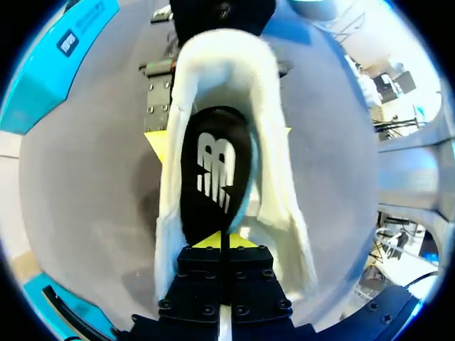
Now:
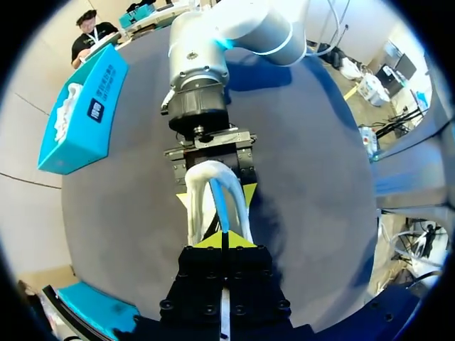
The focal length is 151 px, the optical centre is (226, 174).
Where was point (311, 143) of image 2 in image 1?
[331, 109]
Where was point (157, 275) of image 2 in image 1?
[117, 269]
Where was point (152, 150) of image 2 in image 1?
[122, 83]
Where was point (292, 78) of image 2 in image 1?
[312, 42]
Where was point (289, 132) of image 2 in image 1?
[310, 89]
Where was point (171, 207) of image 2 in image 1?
[136, 165]
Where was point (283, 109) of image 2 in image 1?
[303, 64]
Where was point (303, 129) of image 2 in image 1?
[324, 91]
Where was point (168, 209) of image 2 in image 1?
[131, 169]
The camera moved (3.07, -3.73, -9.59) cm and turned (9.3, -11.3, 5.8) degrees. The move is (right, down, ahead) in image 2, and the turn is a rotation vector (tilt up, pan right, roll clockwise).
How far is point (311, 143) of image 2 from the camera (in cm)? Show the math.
Same point in image 1: (331, 109)
Lens distortion: too large to triangulate
Depth by eye: about 26.2 cm
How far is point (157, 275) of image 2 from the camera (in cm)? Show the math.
Same point in image 1: (117, 269)
Lens distortion: too large to triangulate
Depth by eye: about 23.8 cm
